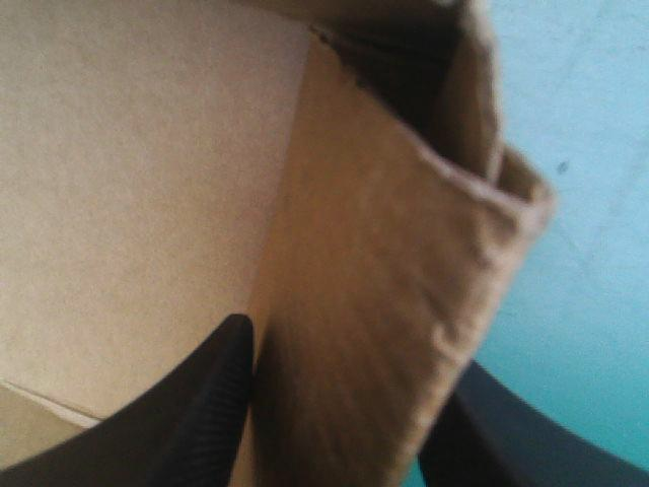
**Question:** Please report the distance between the lens and pixel [133, 340]. Reply in plain English.
**Answer:** The camera is 19.7 centimetres from pixel [133, 340].

**Question:** Camera-to-pixel [80, 361] range? Reply in plain English.
**Answer:** Looks like 20.3 centimetres.

**Question:** Tell me the distance from the viewpoint to pixel [135, 75]. Reply in plain English.
**Answer:** I'd estimate 17.8 centimetres.

**Question:** For the log: distance between pixel [80, 361] and pixel [99, 195]? Reply in plain English.
**Answer:** That's roughly 7.0 centimetres.

**Question:** camera to pixel [95, 112] distance pls
Reply in plain English.
**Answer:** Pixel [95, 112] sits about 18.2 centimetres away.

**Question:** what depth is pixel [99, 195] at
Reply in plain English.
**Answer:** Maybe 18.8 centimetres.

**Question:** How far is pixel [592, 206] from where the picture was taken? Reply in plain English.
**Answer:** The camera is 16.6 centimetres from pixel [592, 206].

**Question:** If you measured straight from pixel [135, 75] to pixel [581, 414] with a ruler, what would you get? Reply in plain English.
**Answer:** About 19.9 centimetres.

